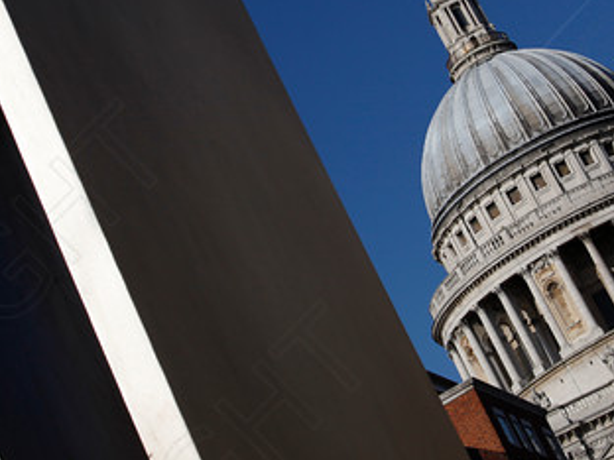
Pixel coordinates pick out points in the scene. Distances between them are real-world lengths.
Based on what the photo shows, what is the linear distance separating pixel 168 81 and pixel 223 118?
115 cm

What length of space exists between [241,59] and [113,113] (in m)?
5.07

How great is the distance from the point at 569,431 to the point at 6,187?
7282cm

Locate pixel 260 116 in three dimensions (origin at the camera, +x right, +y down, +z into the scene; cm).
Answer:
(-48, -117, 1421)

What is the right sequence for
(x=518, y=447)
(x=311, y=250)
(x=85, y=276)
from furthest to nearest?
(x=518, y=447)
(x=311, y=250)
(x=85, y=276)

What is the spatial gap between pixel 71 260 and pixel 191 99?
391 centimetres

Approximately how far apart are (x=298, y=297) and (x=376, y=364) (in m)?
1.77

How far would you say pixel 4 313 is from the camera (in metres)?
9.95

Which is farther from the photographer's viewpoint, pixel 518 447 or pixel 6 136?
pixel 518 447

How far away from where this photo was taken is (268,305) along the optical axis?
1108 centimetres

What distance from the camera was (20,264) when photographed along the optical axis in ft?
35.1

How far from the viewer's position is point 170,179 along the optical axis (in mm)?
10256

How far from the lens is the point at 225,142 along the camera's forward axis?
1232 centimetres

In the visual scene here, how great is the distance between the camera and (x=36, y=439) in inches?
375

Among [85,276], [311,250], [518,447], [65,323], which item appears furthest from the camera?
[518,447]

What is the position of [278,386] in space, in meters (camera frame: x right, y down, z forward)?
(-0.21, 1.14, 10.19)

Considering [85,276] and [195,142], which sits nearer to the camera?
[85,276]

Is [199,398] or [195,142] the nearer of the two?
[199,398]

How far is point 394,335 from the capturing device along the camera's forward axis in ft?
48.3

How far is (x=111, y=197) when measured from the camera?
8848mm

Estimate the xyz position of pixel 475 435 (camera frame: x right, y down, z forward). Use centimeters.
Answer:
(614, 751, 5160)

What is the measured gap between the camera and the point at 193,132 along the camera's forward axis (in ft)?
37.9

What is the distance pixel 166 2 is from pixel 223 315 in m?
4.29
